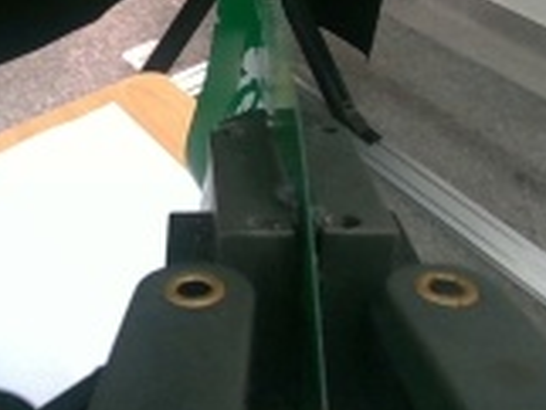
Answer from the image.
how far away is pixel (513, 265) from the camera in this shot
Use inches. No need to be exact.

52 in

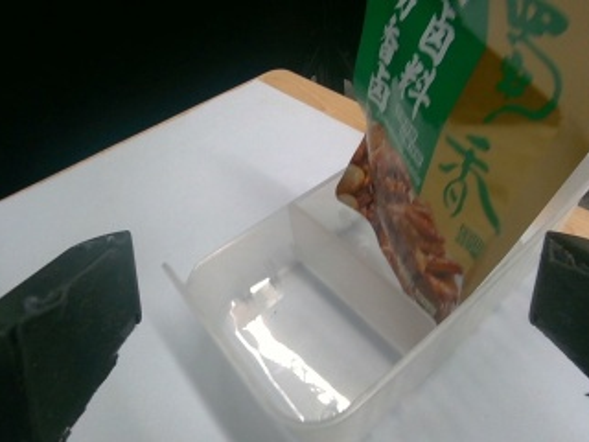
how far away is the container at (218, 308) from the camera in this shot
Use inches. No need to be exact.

11 in

